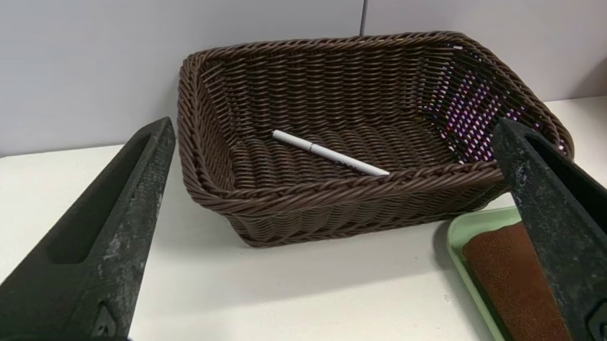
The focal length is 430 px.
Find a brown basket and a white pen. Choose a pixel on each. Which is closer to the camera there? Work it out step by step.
Brown basket: at (364, 197), depth ≈ 29.0 cm
White pen: at (328, 153), depth ≈ 42.9 cm
Depths: 29.0 < 42.9
Closer: brown basket
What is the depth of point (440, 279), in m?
0.344
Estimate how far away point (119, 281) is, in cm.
7.9
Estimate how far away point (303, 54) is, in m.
0.421
